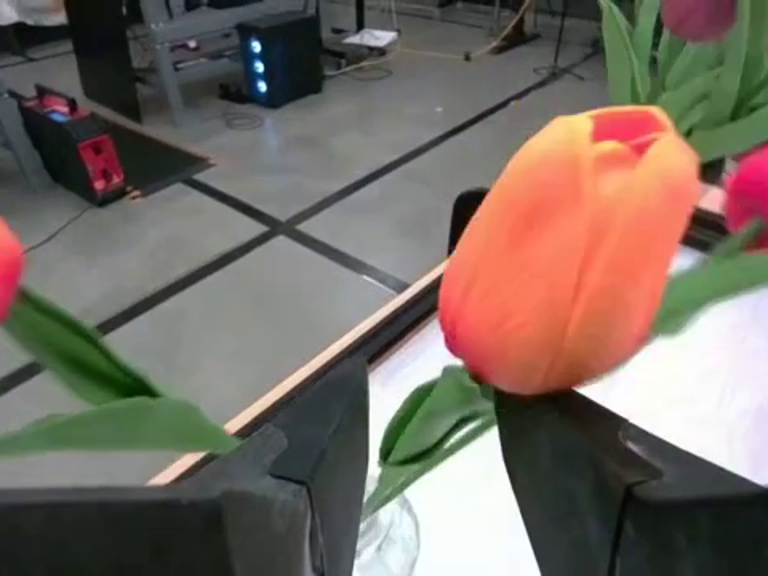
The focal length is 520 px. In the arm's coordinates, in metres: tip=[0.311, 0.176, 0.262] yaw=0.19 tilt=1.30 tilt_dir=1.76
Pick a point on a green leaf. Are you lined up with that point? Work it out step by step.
Green leaf: at (135, 423)
Where the gripper would land if it went straight down: (432, 383)
Gap right in the picture ≈ -0.080 m
Gap up in the picture ≈ 0.018 m (measured parallel to the ground, though from here the point appears below the landing spot)
Picture right, in the arm's axes = (cos(yaw), sin(yaw)) = (cos(0.19), sin(0.19)) = (0.982, 0.189)
Picture up, in the arm's axes = (-sin(yaw), cos(yaw)) = (-0.189, 0.982)
Move = gap right * picture right + gap up * picture up = -0.080 * (0.982, 0.189) + 0.018 * (-0.189, 0.982) = (-0.082, 0.003) m
Goal = tip + move = (0.311, 0.176) + (-0.082, 0.003) = (0.229, 0.179) m
Distance to move = sqrt((-0.082)^2 + 0.003^2) = 0.082 m
Lined up (within 0.02 m)? 0.082 >= 0.02, so no
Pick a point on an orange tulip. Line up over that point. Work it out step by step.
Orange tulip: at (556, 277)
Where the gripper would land if it went straight down: (432, 383)
Gap right in the picture ≈ 0.016 m
Gap up in the picture ≈ -0.011 m (measured parallel to the ground, though from here the point appears above the landing spot)
Picture right, in the arm's axes = (cos(yaw), sin(yaw)) = (cos(0.19), sin(0.19)) = (0.982, 0.189)
Picture up, in the arm's axes = (-sin(yaw), cos(yaw)) = (-0.189, 0.982)
Move = gap right * picture right + gap up * picture up = 0.016 * (0.982, 0.189) + (-0.011) * (-0.189, 0.982) = (0.018, -0.008) m
Goal = tip + move = (0.311, 0.176) + (0.018, -0.008) = (0.329, 0.168) m
Distance to move = sqrt(0.018^2 + (-0.008)^2) = 0.01970 m
Lined up already (within 0.02 m)? 0.01970 < 0.02, so yes
